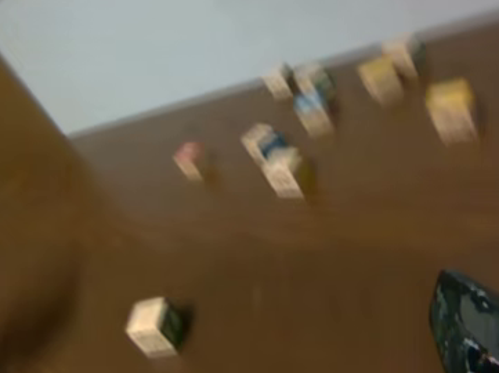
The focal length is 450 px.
Find the depth of the small cream wooden block at (448,97). Measure in centimeters. Format: JSON

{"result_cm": 37.8}

Estimate the actual length of the small cream wooden block at (448,97). Measure in centimeters. Format: JSON

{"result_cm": 5.2}

